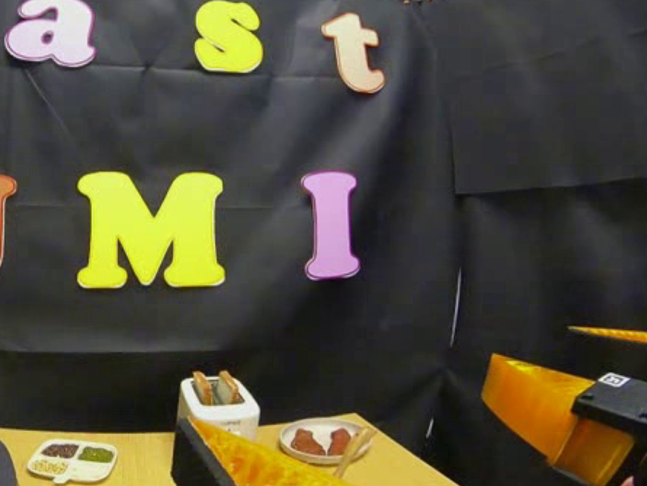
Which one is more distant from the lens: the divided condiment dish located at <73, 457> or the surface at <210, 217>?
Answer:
The surface at <210, 217>, by depth.
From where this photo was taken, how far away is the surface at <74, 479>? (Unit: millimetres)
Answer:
580mm or so.
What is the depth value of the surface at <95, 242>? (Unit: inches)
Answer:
The depth is 35.7in.
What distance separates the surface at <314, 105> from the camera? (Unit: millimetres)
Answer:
I'd estimate 1161mm.
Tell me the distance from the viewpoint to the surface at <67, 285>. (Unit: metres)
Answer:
0.872m, roughly.
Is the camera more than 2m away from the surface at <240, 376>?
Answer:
no
